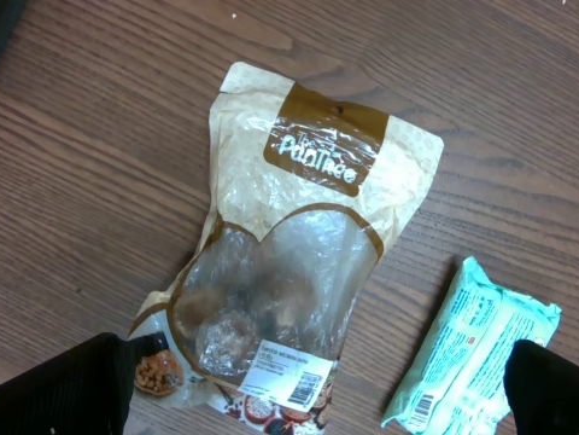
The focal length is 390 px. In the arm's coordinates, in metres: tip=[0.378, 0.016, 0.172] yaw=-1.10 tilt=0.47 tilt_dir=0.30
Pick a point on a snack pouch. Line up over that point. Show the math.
Snack pouch: pixel (290, 242)
Where the gripper would land: (293, 275)
Error right in the picture ≈ -0.003 m
Error up in the picture ≈ 0.021 m
Picture right, in the arm's axes = (cos(yaw), sin(yaw)) = (cos(-1.10), sin(-1.10)) = (0.454, -0.891)
Picture up, in the arm's axes = (-sin(yaw), cos(yaw)) = (0.891, 0.454)
Move = error right × picture right + error up × picture up = -0.003 × (0.454, -0.891) + 0.021 × (0.891, 0.454) = (0.017, 0.012) m
Goal = tip + move = (0.378, 0.016) + (0.017, 0.012) = (0.395, 0.028) m
Distance to move = √(0.017² + 0.012²) = 0.021 m
Lined up before moving (within 0.02 m)? 0.021 ≥ 0.02, so no
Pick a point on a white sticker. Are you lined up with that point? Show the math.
White sticker: pixel (290, 381)
Where the gripper would land: (293, 275)
Error right in the picture ≈ -0.002 m
Error up in the picture ≈ -0.064 m
Picture right, in the arm's axes = (cos(yaw), sin(yaw)) = (cos(-1.10), sin(-1.10)) = (0.454, -0.891)
Picture up, in the arm's axes = (-sin(yaw), cos(yaw)) = (0.891, 0.454)
Move = error right × picture right + error up × picture up = -0.002 × (0.454, -0.891) + (-0.064) × (0.891, 0.454) = (-0.058, -0.027) m
Goal = tip + move = (0.378, 0.016) + (-0.058, -0.027) = (0.320, -0.011) m
Distance to move = √((-0.058)² + (-0.027)²) = 0.064 m
Lined up (within 0.02 m)? 0.064 ≥ 0.02, so no
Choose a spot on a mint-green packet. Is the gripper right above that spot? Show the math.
Mint-green packet: pixel (473, 351)
Where the gripper would land: (293, 275)
Error right in the picture ≈ 0.119 m
Error up in the picture ≈ -0.051 m
Picture right, in the arm's axes = (cos(yaw), sin(yaw)) = (cos(-1.10), sin(-1.10)) = (0.454, -0.891)
Picture up, in the arm's axes = (-sin(yaw), cos(yaw)) = (0.891, 0.454)
Move = error right × picture right + error up × picture up = 0.119 × (0.454, -0.891) + (-0.051) × (0.891, 0.454) = (0.009, -0.129) m
Goal = tip + move = (0.378, 0.016) + (0.009, -0.129) = (0.387, -0.113) m
Distance to move = √(0.009² + (-0.129)²) = 0.129 m
Lined up (within 0.02 m)? 0.129 ≥ 0.02, so no
